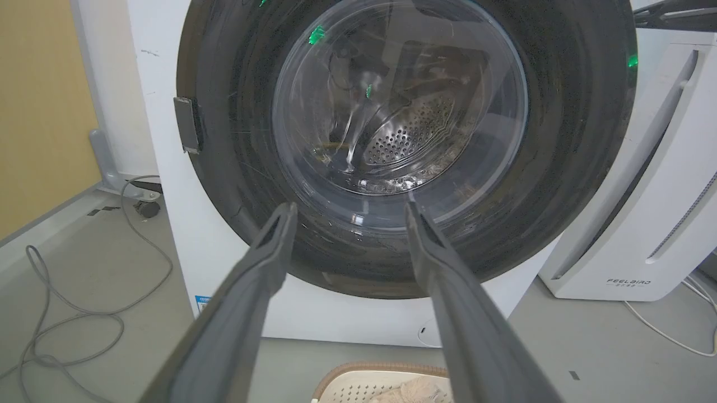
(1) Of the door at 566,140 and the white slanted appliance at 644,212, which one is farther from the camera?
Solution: Of the white slanted appliance at 644,212 and the door at 566,140, the one sitting further away is the white slanted appliance.
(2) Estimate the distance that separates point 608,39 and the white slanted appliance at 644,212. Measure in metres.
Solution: The actual distance between point 608,39 and the white slanted appliance at 644,212 is close to 0.581 metres.
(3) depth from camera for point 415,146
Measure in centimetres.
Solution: The distance from the camera to point 415,146 is 40.4 centimetres.
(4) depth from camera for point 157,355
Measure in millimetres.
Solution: The camera sees point 157,355 at a depth of 520 millimetres.
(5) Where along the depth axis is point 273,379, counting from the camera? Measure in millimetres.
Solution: The range from the camera to point 273,379 is 505 millimetres.
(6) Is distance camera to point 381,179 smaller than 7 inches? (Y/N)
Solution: N
